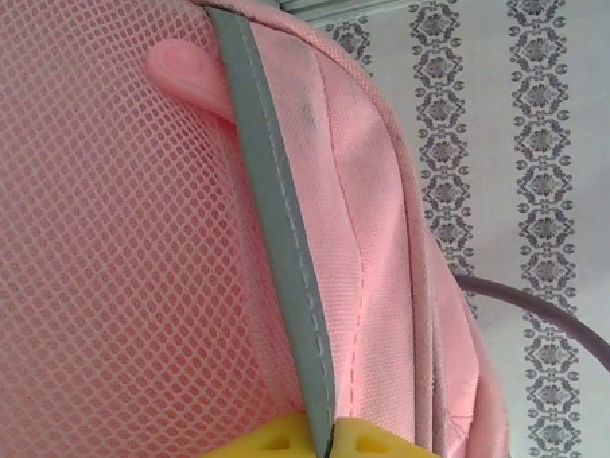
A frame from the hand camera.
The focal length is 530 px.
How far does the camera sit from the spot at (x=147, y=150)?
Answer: ~122mm
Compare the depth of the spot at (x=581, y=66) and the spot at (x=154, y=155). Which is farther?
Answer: the spot at (x=581, y=66)
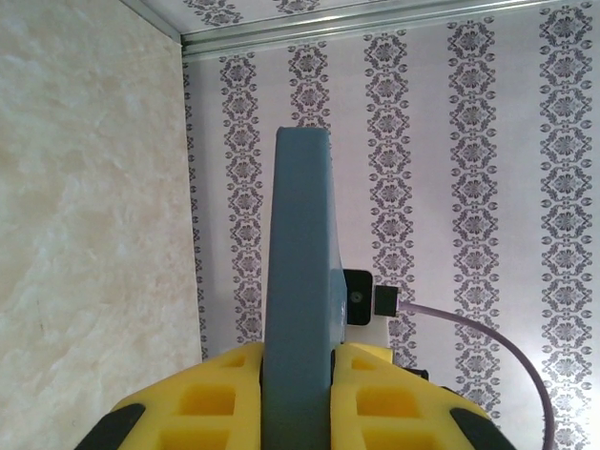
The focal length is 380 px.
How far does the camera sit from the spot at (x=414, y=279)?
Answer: ~656mm
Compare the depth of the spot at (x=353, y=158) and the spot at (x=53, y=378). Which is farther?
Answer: the spot at (x=353, y=158)
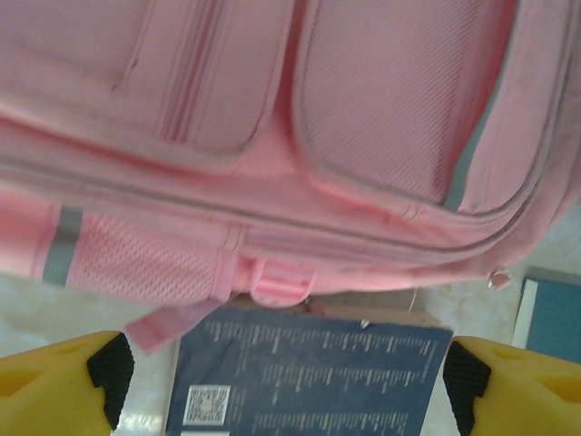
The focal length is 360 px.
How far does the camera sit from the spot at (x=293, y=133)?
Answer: ~164mm
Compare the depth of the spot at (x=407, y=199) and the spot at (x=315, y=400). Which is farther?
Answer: the spot at (x=315, y=400)
